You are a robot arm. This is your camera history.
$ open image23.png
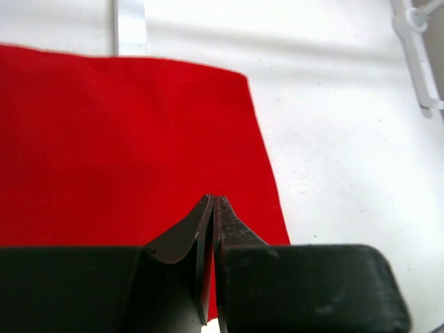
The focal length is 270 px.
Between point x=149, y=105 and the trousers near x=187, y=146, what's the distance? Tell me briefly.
Straight-line distance, point x=149, y=105 to the trousers near x=187, y=146: 5.3 centimetres.
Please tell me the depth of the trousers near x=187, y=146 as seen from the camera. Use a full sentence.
The trousers near x=187, y=146 lie at roughly 26.9 centimetres from the camera.
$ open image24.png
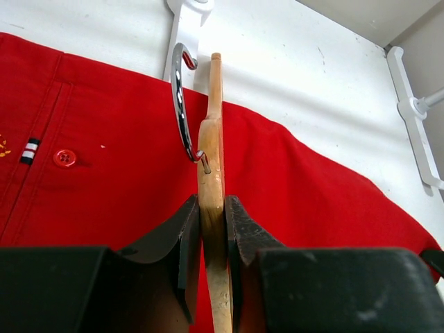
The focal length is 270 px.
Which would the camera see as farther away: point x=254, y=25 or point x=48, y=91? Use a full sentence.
As for point x=254, y=25 and point x=48, y=91, the farther away is point x=254, y=25.
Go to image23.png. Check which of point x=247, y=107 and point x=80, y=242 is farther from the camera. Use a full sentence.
Measured from the camera, the farther of point x=247, y=107 and point x=80, y=242 is point x=247, y=107.
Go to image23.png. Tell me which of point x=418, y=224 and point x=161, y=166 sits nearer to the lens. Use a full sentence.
Checking point x=418, y=224 against point x=161, y=166, the one with less depth is point x=161, y=166.
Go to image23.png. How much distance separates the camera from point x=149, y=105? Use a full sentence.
Point x=149, y=105 appears at a camera distance of 25.5 centimetres.
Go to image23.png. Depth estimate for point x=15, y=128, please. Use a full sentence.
The distance between the lens and point x=15, y=128 is 21.1 centimetres.
